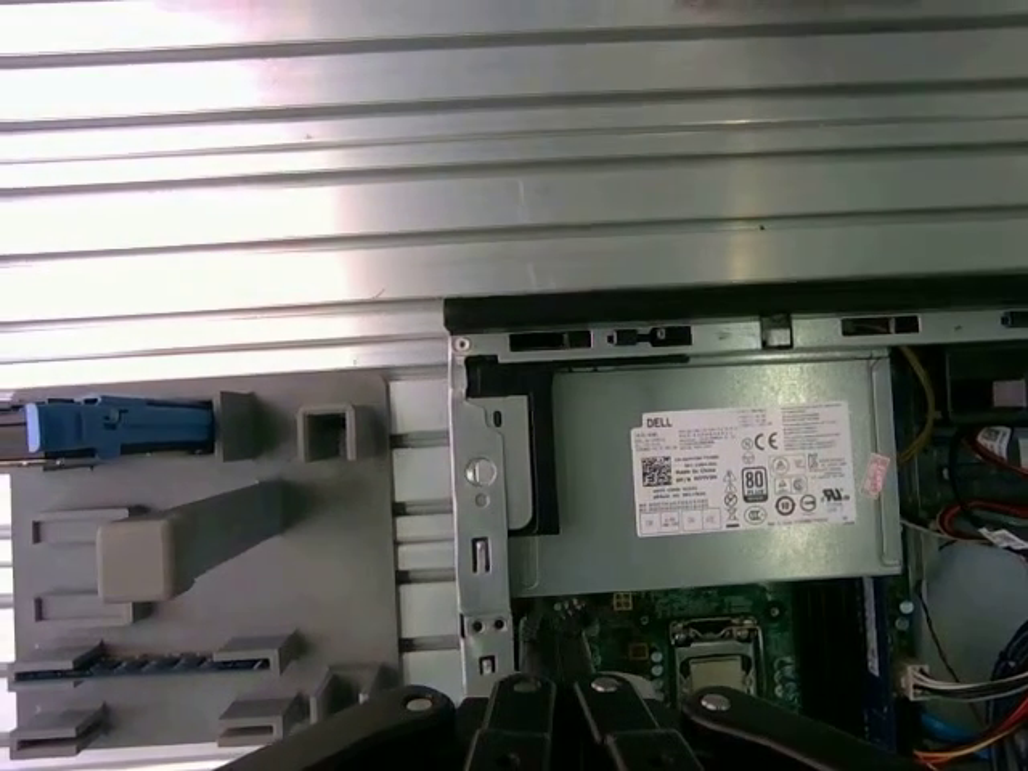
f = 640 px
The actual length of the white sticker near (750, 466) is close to 0.076 m.
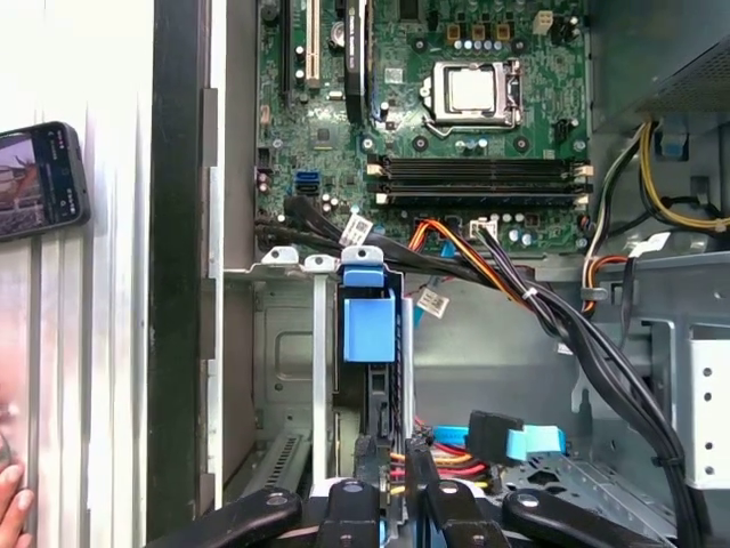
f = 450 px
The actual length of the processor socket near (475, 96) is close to 0.074 m.
